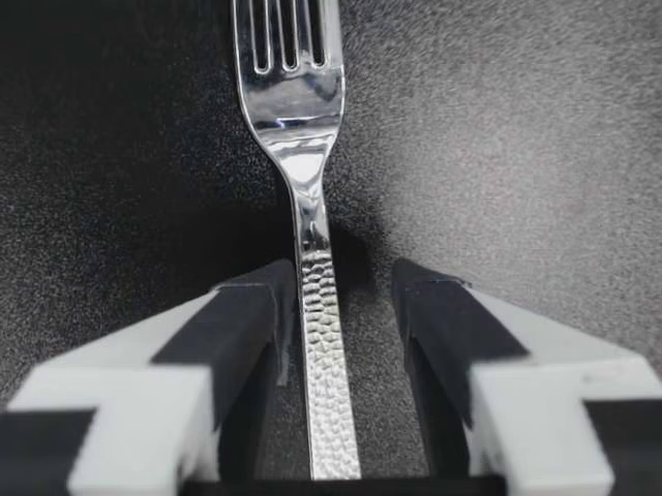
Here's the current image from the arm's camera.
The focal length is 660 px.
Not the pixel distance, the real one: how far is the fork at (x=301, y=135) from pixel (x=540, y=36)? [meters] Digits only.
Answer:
0.063
